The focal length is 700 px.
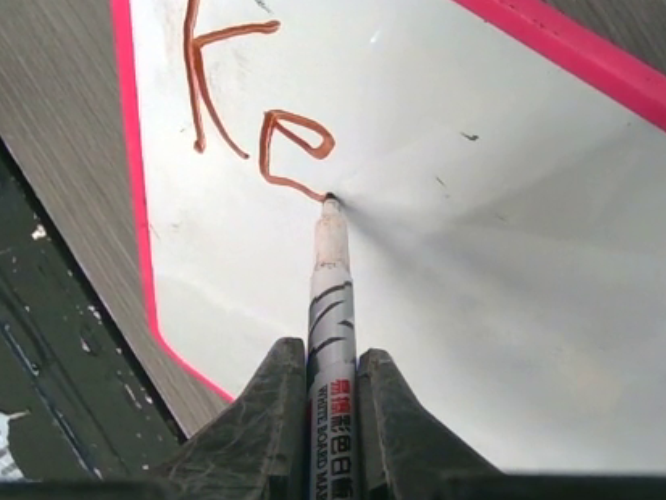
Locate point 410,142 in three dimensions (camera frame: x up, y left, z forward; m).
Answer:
(0.023, -0.016, 0.148)

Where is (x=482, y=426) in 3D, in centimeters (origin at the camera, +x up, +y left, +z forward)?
(-5.5, -4.7, 21.3)

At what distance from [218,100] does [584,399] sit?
0.119 metres

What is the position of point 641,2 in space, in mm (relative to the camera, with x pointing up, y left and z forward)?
(110, -138, 311)

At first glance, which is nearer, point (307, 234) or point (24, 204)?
point (307, 234)

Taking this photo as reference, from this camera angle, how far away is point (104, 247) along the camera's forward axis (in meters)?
0.394

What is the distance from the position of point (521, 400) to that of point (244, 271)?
10.0 cm

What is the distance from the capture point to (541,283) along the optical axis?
6.02 inches

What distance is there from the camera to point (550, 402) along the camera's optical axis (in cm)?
18.3

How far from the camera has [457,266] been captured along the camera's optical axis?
16.6cm

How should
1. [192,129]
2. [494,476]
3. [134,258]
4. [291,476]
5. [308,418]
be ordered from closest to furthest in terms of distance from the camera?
[494,476] → [291,476] → [308,418] → [192,129] → [134,258]

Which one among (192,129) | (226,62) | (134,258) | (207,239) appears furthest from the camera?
(134,258)

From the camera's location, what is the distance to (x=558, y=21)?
0.115 metres

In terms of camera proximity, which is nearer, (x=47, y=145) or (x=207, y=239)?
(x=207, y=239)

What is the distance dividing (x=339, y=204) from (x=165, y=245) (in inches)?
4.13

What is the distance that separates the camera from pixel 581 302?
0.490 ft

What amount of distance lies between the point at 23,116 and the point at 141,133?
222mm

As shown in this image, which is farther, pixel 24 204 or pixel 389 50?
pixel 24 204

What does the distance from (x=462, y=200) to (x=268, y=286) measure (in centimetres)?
9.9

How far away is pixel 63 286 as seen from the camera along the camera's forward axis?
403 millimetres

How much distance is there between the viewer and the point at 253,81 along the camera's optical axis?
0.165 m

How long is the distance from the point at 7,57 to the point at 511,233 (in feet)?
1.135

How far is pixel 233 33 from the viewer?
0.158 meters
